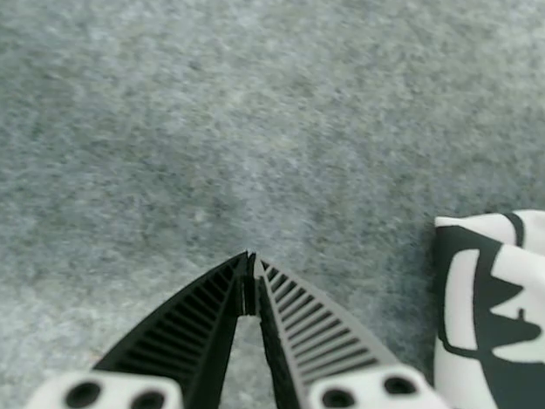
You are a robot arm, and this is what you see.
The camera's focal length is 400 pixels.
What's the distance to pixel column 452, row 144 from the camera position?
13.6 cm

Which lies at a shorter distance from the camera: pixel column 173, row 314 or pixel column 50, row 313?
Pixel column 173, row 314

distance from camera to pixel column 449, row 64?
13.3 cm

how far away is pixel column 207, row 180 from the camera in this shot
12.6 cm

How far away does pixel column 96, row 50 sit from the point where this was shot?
11.9 cm

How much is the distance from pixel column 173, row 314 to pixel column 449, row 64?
11.7 cm

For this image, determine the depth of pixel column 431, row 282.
14.0 cm

